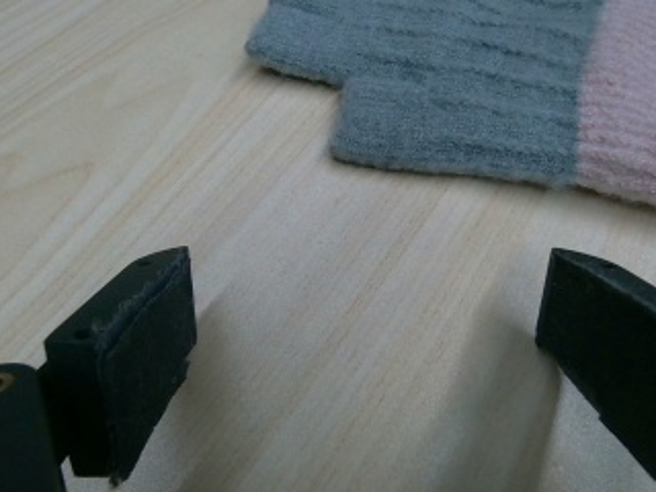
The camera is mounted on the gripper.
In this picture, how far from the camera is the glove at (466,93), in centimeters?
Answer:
12.6 cm
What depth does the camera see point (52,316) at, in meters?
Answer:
0.106 m
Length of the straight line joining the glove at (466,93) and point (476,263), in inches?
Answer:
2.0 in
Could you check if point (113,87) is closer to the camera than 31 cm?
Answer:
Yes
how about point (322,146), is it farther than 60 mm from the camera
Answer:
Yes
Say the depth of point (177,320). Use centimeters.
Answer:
8.1 cm
